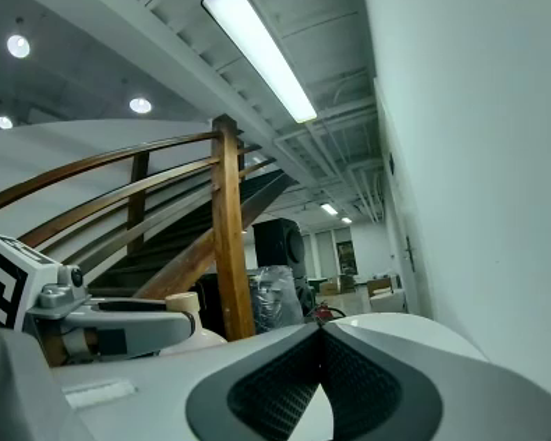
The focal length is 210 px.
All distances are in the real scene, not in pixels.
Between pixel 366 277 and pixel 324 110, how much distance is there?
10.780 feet

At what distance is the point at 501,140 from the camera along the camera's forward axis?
0.641 ft

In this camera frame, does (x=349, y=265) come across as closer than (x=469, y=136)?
No

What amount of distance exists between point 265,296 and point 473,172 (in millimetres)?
1694

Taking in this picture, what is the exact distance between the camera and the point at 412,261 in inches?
62.65

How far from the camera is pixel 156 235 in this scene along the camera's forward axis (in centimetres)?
235.3

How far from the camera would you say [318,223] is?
12.935 feet

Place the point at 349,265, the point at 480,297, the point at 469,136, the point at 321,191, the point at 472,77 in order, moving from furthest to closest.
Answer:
the point at 349,265 > the point at 321,191 > the point at 480,297 > the point at 469,136 > the point at 472,77

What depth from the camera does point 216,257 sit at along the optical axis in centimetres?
147.6

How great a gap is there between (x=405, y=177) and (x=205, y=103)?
151.2 cm

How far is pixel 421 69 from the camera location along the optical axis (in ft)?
1.339

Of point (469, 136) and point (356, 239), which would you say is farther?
point (356, 239)

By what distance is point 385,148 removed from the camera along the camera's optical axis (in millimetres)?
1665

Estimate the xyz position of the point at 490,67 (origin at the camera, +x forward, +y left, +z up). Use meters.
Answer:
(0.165, -0.286, 0.224)

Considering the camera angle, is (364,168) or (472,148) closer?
(472,148)

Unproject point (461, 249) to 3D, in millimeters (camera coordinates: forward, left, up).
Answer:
(438, -496, -79)

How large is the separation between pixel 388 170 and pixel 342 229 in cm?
241.0

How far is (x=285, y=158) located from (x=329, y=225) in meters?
1.927

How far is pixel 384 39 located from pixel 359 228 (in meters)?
3.790

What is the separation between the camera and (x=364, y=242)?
157.03 inches

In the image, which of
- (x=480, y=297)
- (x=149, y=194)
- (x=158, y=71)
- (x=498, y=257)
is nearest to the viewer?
(x=498, y=257)

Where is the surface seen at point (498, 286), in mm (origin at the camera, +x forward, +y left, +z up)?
(258, -415, -130)

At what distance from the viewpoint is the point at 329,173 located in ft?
9.413
